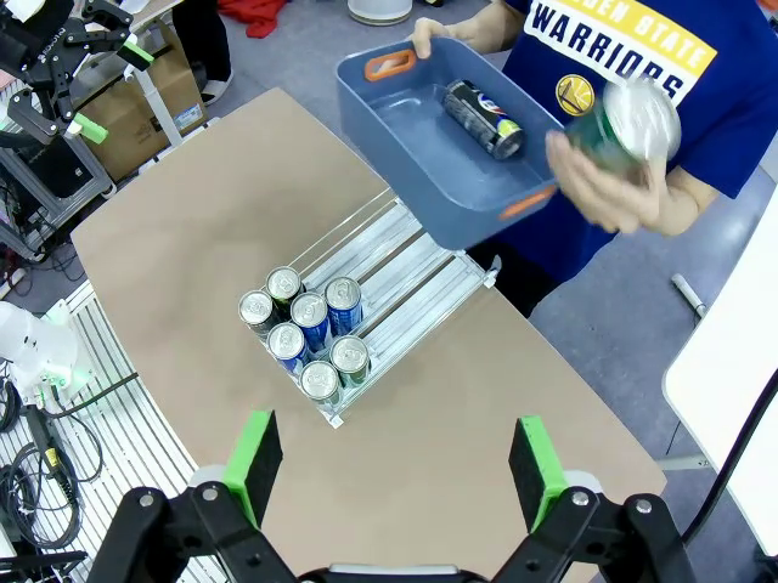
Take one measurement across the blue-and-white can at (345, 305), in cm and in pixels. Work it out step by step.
Actual span ≈ 4.4 cm
Edge pixels: (329, 309), (359, 302)
Span in the image = √((359 − 329)² + (309 − 302)²) = 31 px
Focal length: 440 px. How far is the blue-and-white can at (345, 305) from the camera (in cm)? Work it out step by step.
Distance from the camera = focal length × actual span ÷ span in the image = 440 × 4.4 ÷ 31 = 62.5 cm
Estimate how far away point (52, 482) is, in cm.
71.7
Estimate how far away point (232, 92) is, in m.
2.03
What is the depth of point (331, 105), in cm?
201.3
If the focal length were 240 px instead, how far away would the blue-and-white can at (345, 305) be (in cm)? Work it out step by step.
Distance from the camera = focal length × actual span ÷ span in the image = 240 × 4.4 ÷ 31 = 34.1 cm
